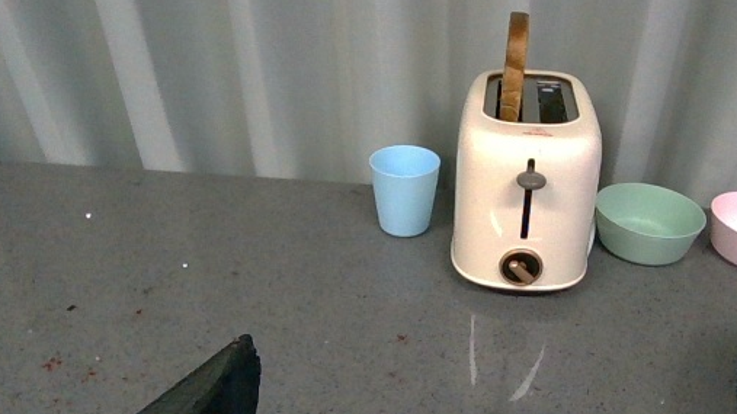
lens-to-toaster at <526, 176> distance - 0.477 m
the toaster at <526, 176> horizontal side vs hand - right
